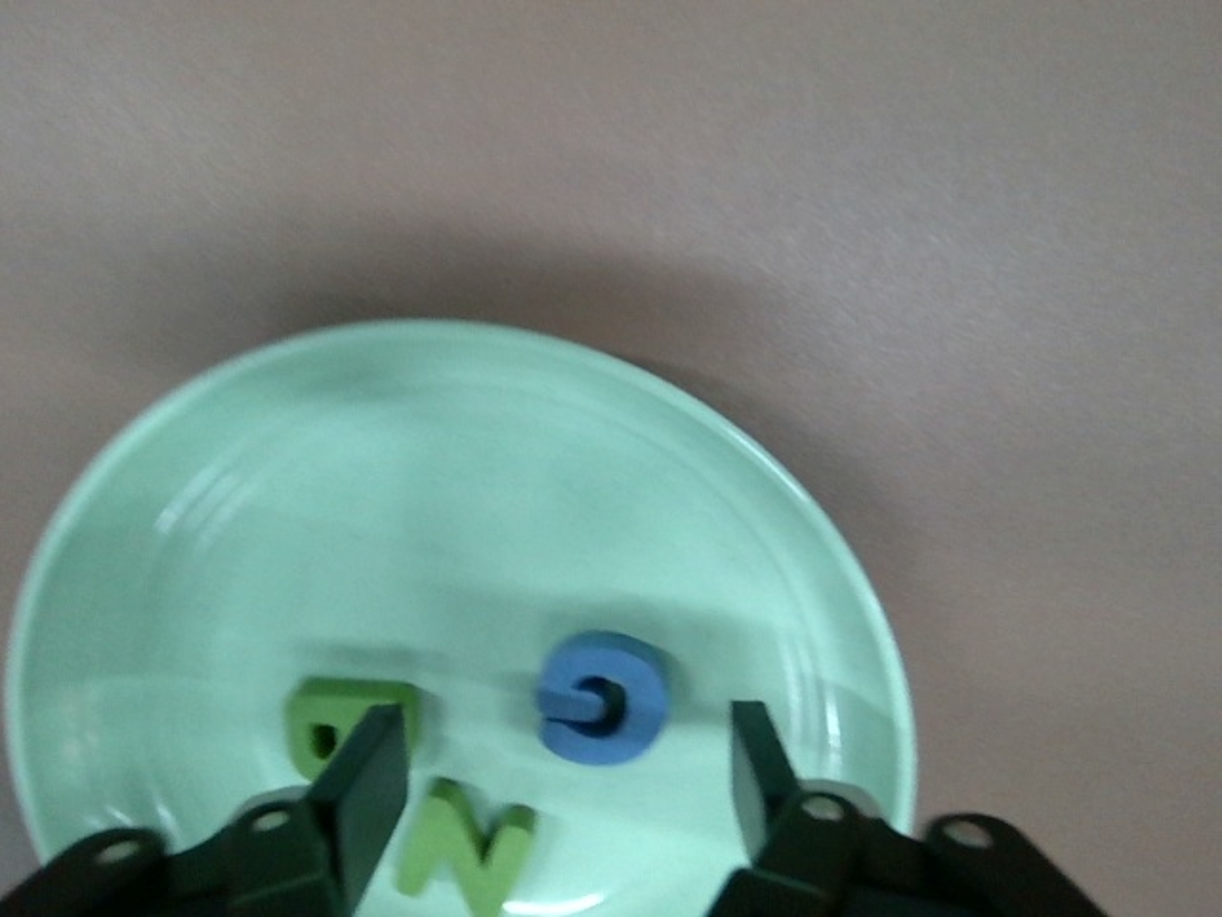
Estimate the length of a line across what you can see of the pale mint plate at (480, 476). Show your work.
Actual size ≈ 18.1 cm
Opposite edges: (14, 619), (884, 619)
Size in the image = 884 − 14 = 870 px
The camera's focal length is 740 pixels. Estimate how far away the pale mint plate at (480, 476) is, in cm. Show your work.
Depth = focal length × actual size / size in the image = 740 × 18.1 / 870 = 15.4 cm
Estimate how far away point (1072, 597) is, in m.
0.170
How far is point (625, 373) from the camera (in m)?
0.144
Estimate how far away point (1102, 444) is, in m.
0.162
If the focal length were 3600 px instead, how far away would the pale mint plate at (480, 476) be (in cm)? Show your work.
Depth = focal length × actual size / size in the image = 3600 × 18.1 / 870 = 74.9 cm
